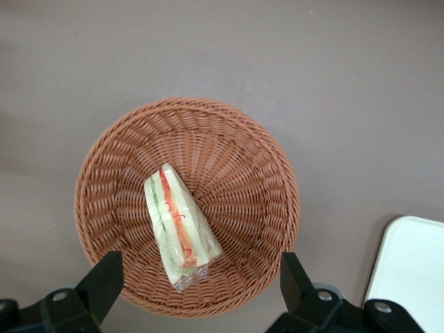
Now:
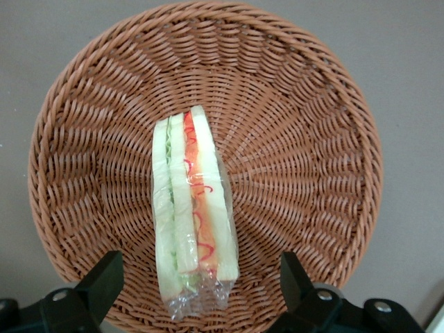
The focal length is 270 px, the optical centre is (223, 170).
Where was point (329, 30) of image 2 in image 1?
[238, 82]
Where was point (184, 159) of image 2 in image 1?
[165, 202]
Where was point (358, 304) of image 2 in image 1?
[322, 257]
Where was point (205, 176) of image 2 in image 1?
[179, 209]
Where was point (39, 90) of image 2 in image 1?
[67, 181]
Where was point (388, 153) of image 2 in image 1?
[307, 149]
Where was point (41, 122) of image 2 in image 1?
[77, 204]
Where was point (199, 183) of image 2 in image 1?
[176, 214]
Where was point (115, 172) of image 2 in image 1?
[130, 218]
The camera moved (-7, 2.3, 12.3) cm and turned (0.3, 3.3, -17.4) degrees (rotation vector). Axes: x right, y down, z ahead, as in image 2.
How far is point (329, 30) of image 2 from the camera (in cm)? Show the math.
Match in image 1: (238, 82)
Lens distortion: small
Corrected for the turn = (238, 82) rotated by (-0.3, -3.3, 17.4) degrees = (248, 90)
Disparity in x = 248 - 329 = -81 px
Pixels from centre = 248 - 223 = 25 px
Depth = (focal length × move right - pixels from centre × move ahead) / disparity = (270 × (-7) - 25 × 12.3) / (-81) = (-1890 - 307.5) / (-81) = -2197.5 / (-81) = 27.1 cm
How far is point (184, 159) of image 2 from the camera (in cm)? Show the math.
Match in image 1: (165, 202)
Lens distortion: small
Corrected for the turn = (165, 202) rotated by (-0.3, -3.3, 17.4) degrees = (141, 182)
Disparity in x = 141 - 184 = -43 px
Pixels from centre = 141 - 223 = -82 px
Depth = (focal length × move right - pixels from centre × move ahead) / disparity = (270 × (-7) - (-82) × 12.3) / (-43) = (-1890 - (-1008.6)) / (-43) = -881.4 / (-43) = 20.5 cm
